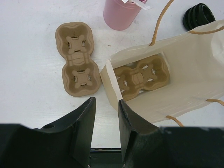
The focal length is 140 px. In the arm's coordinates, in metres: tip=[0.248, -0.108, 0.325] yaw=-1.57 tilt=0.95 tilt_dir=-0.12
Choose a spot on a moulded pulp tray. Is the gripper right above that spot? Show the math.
Moulded pulp tray: at (140, 78)
Going straight down, the gripper lands at: (94, 95)
Offset right in the image ~ 0.143 m
Offset up in the image ~ 0.057 m
Image right, in the arm's axes = (cos(yaw), sin(yaw)) = (cos(-1.57), sin(-1.57)) = (0.001, -1.000)
Image up, in the arm's axes = (-sin(yaw), cos(yaw)) = (1.000, 0.001)
Move = offset right * image right + offset up * image up = 0.143 * (0.001, -1.000) + 0.057 * (1.000, 0.001) = (0.057, -0.143) m
Goal = tip + move = (0.248, -0.108) + (0.057, -0.143) = (0.305, -0.251) m
Length of the move = sqrt(0.057**2 + (-0.143)**2) = 0.154 m
Lined up (within 0.02 m)? 0.154 >= 0.02, so no
